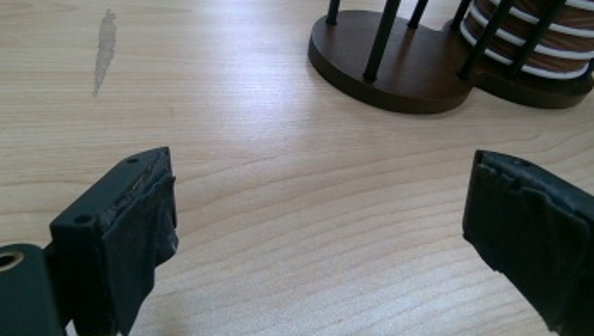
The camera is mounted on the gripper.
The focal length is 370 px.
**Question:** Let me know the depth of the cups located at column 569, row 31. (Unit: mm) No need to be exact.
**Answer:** 216mm.

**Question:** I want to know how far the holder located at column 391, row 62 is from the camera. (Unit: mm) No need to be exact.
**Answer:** 229mm.

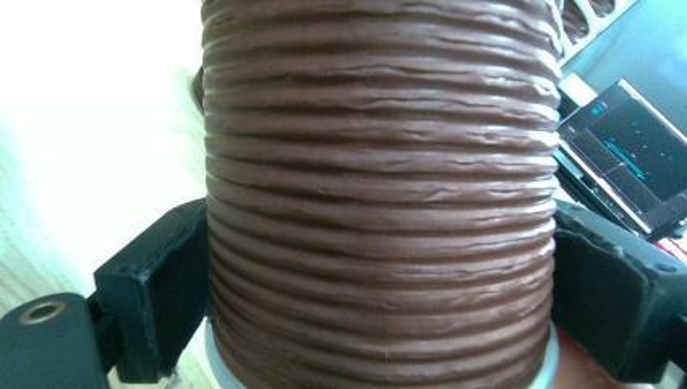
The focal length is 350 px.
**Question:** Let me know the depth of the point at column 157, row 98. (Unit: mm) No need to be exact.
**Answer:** 226mm.

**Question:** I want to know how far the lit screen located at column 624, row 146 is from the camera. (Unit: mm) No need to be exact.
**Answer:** 1511mm.

